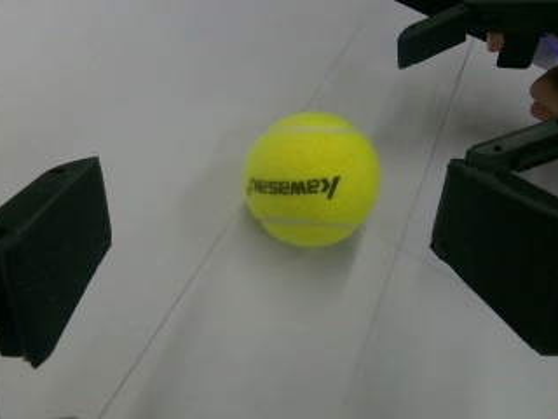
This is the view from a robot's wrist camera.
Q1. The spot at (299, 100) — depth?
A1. The camera is 10.7 inches from the spot at (299, 100).

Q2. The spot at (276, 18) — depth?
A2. The camera is 12.3 inches from the spot at (276, 18).

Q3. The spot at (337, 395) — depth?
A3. The camera is 7.1 inches from the spot at (337, 395).

